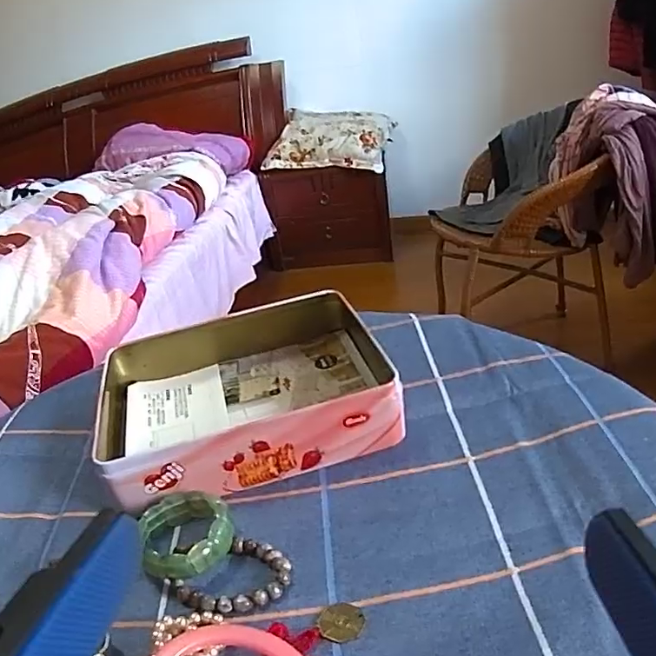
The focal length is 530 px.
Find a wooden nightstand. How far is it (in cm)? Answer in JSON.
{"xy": [328, 214], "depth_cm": 220.6}
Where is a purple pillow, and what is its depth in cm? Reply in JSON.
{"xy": [135, 143], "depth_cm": 197.7}
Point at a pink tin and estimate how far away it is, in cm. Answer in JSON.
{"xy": [255, 453], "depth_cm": 31.2}
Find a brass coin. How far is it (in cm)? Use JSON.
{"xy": [342, 621], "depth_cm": 23.5}
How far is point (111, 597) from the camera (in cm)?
9.0
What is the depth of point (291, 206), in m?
2.194
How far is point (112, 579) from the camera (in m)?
0.092
